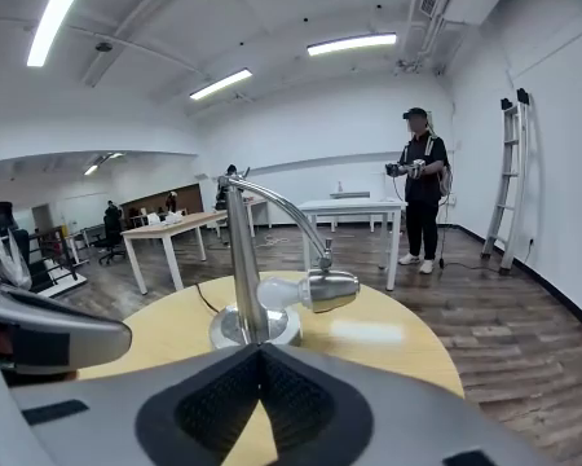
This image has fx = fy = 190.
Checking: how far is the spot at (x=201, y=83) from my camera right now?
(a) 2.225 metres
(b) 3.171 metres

b

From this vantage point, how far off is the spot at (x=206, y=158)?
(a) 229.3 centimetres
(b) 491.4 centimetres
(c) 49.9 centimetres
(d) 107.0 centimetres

b

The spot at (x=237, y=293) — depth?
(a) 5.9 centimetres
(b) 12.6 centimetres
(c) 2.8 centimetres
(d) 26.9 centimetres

d

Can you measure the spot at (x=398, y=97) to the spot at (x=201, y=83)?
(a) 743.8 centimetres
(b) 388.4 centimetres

b

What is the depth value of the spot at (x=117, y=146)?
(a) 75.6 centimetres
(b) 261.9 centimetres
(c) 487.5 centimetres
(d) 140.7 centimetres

b

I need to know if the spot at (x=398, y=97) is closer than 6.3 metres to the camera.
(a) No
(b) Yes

b

